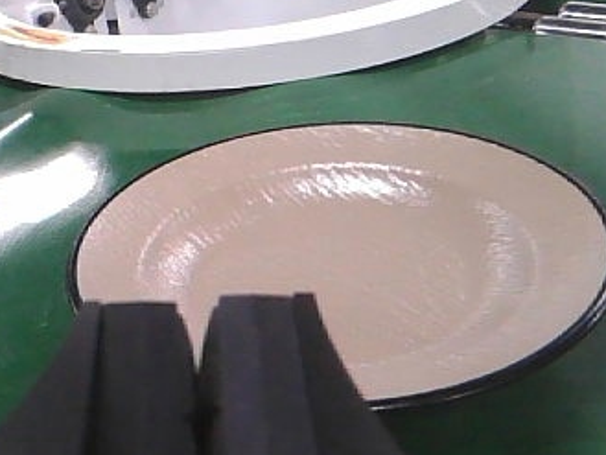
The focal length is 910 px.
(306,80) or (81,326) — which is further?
(306,80)

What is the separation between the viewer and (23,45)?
0.66m

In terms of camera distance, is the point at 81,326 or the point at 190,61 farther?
the point at 190,61

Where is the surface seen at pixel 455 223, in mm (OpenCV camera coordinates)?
(67, -2, 411)

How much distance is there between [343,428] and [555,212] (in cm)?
31.2

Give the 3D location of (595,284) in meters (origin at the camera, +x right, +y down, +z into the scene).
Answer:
(0.104, 0.020, 0.347)

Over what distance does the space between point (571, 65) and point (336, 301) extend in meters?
0.34

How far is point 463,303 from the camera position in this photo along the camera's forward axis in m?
0.37

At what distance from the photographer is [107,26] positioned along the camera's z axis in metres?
1.06

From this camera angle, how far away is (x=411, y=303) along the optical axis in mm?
372

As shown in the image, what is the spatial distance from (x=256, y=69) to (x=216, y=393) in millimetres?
546

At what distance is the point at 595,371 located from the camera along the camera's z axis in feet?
1.18

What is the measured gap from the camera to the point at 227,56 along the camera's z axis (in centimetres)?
62.1

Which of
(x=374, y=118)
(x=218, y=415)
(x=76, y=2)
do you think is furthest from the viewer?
(x=76, y=2)

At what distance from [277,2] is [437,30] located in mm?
538

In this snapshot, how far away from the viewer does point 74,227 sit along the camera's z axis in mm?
482

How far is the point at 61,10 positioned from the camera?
97.2 centimetres

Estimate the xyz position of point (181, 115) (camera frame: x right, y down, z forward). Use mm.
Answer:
(-82, -76, 608)

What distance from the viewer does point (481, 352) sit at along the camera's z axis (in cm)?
32.8

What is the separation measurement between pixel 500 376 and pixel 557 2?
538 millimetres

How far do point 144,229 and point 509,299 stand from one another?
15.9 centimetres

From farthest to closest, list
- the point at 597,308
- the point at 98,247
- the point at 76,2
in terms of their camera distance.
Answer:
the point at 76,2, the point at 98,247, the point at 597,308

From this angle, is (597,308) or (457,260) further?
(457,260)
